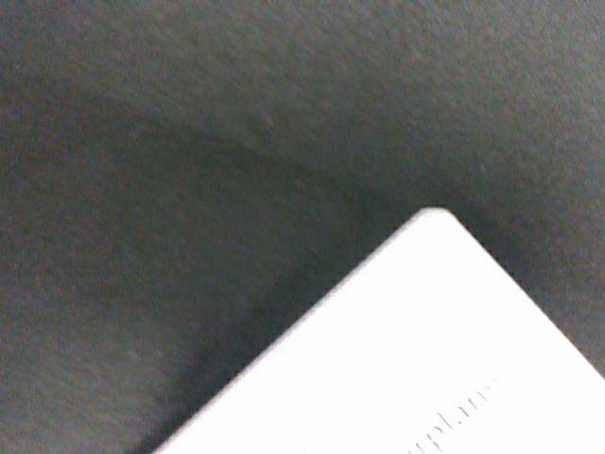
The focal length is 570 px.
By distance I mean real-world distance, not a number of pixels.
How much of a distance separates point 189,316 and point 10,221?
48 millimetres

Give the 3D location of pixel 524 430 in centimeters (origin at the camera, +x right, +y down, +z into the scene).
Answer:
(4.6, 4.2, 12.1)

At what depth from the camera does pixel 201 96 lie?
13.6 cm

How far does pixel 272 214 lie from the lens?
13.6 centimetres

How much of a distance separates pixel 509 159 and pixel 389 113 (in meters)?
0.030

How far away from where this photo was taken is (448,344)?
0.399 ft

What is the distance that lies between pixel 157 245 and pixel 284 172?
3.5cm

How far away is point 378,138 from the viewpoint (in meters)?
0.135

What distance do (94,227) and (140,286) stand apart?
1.8 cm

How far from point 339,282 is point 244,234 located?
0.083 ft

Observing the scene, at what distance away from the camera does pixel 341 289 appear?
0.126m

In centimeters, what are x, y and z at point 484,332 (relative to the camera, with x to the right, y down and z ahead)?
(3.8, 2.2, 12.1)

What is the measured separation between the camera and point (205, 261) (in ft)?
0.446

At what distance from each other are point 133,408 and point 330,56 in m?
0.095

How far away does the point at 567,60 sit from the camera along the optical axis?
0.135 metres

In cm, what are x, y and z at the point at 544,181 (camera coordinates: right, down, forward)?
(5.6, -1.1, 13.4)

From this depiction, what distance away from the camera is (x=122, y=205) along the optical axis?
0.137 meters

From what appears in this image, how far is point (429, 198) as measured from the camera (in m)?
0.135
